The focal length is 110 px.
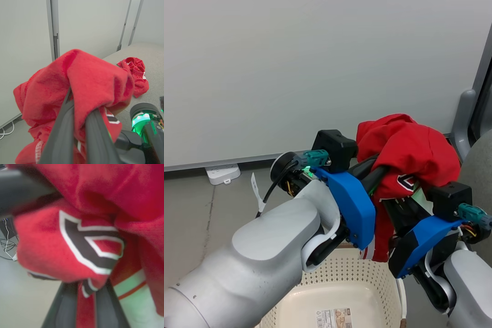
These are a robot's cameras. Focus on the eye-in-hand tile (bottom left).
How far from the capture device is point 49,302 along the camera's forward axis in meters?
0.677

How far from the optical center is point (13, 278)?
924 millimetres

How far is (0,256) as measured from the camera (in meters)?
1.274

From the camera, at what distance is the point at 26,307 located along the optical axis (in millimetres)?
674

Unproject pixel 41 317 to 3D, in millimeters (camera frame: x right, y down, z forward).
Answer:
(-220, 389, 609)

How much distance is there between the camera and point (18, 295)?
76.3cm

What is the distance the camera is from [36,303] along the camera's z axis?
684 millimetres

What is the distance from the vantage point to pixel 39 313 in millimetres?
628

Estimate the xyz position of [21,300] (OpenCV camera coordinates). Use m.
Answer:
(-0.395, 0.354, 0.726)

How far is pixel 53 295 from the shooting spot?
713 millimetres

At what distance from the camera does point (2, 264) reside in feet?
3.707
